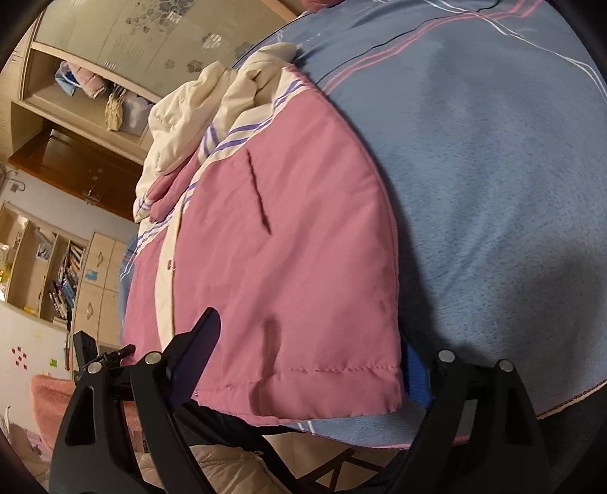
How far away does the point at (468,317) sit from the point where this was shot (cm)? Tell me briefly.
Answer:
Around 8.0 centimeters.
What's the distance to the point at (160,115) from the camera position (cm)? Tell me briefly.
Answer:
34.2 centimeters, roughly.
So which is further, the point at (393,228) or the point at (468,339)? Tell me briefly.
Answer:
It's the point at (393,228).
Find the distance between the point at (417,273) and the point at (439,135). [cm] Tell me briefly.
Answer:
Around 8.1 centimeters, point to point.
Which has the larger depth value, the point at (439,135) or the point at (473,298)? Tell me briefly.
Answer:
That would be the point at (439,135).
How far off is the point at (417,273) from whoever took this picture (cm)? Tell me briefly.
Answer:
Depth: 10.3 centimeters.
